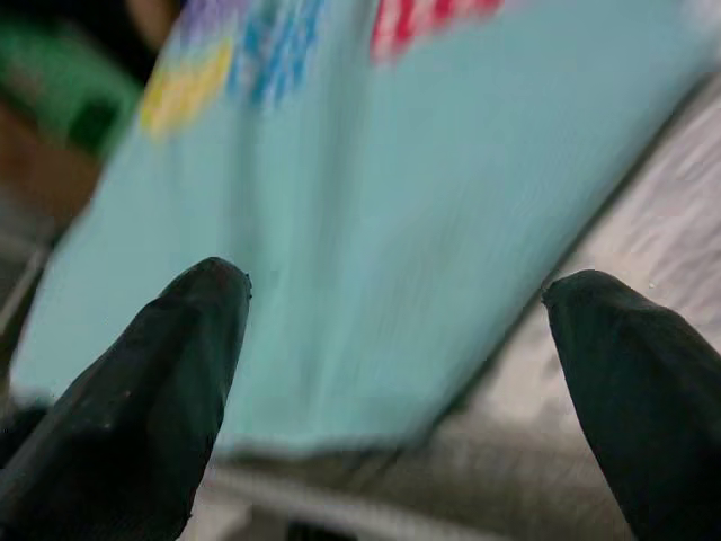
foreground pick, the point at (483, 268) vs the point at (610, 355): the point at (610, 355)
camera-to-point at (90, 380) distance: 0.060 meters
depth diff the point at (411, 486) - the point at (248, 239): -0.073 meters
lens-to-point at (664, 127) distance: 0.165 meters
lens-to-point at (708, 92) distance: 0.164 meters
